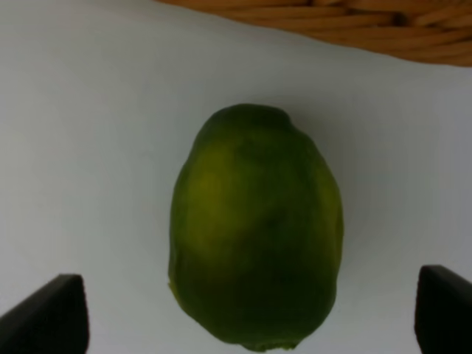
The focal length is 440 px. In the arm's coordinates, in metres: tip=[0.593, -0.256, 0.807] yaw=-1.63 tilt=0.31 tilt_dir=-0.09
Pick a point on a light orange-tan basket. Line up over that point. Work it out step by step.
Light orange-tan basket: at (425, 31)
Spot straight below the gripper: (249, 277)
Offset right in the picture ≈ 0.048 m
Offset up in the picture ≈ 0.071 m
Picture right, in the arm's axes = (cos(yaw), sin(yaw)) = (cos(-1.63), sin(-1.63)) = (-0.059, -0.998)
Picture up, in the arm's axes = (-sin(yaw), cos(yaw)) = (0.998, -0.059)
Move = offset right × picture right + offset up × picture up = 0.048 × (-0.059, -0.998) + 0.071 × (0.998, -0.059) = (0.068, -0.052) m
New position = tip + move = (0.593, -0.256) + (0.068, -0.052) = (0.661, -0.308) m
Distance to move = √(0.068² + (-0.052)²) = 0.086 m
Lined up before moving (within 0.02 m)? 0.086 ≥ 0.02, so no
